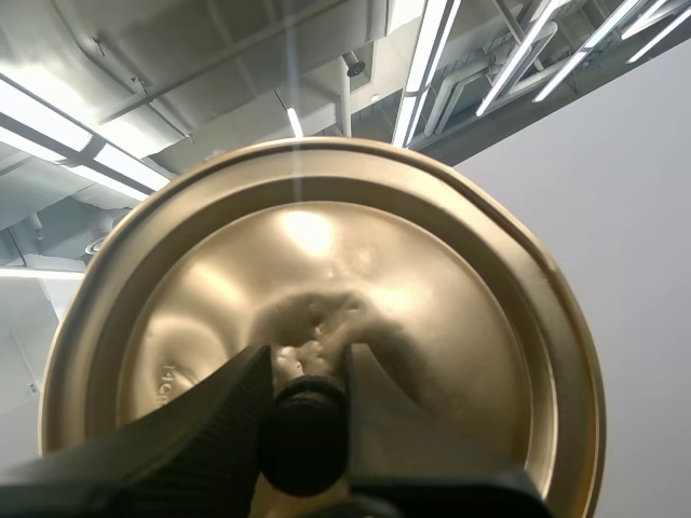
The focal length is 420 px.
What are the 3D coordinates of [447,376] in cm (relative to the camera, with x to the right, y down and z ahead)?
(3.1, 3.9, 13.7)

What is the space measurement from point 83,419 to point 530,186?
0.316 metres

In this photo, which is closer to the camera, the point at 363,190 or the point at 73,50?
the point at 363,190

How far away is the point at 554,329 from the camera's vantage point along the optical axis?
12.9 centimetres

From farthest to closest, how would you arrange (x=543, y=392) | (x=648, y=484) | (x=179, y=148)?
1. (x=179, y=148)
2. (x=648, y=484)
3. (x=543, y=392)

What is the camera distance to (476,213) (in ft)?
0.437

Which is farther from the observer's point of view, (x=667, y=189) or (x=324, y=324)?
(x=667, y=189)

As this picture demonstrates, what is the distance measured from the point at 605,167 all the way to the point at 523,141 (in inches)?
2.50

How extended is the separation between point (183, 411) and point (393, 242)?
82 mm

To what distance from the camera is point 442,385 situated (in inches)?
5.38

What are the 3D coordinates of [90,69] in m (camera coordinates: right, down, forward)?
(-0.269, -0.193, 0.425)

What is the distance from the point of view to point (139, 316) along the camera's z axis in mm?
140

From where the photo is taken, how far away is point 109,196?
56.0 centimetres

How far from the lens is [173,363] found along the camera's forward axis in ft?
0.456

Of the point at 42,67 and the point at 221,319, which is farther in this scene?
the point at 42,67

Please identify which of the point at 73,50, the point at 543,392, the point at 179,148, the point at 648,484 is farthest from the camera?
the point at 179,148

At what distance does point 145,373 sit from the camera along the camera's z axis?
0.139 m

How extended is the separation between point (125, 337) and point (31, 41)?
0.407m

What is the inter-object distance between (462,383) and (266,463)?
66 mm

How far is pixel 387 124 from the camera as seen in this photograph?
0.575 m

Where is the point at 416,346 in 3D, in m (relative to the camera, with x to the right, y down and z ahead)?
(0.021, 0.029, 0.138)

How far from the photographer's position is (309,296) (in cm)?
14.0

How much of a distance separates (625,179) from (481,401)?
0.265m
